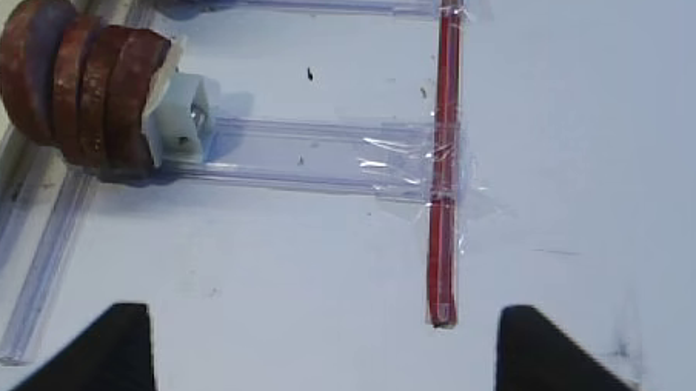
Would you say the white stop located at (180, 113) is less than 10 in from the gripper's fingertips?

Yes

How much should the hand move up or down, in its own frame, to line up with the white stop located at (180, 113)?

1.0 in down

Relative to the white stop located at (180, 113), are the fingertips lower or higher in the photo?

Lower

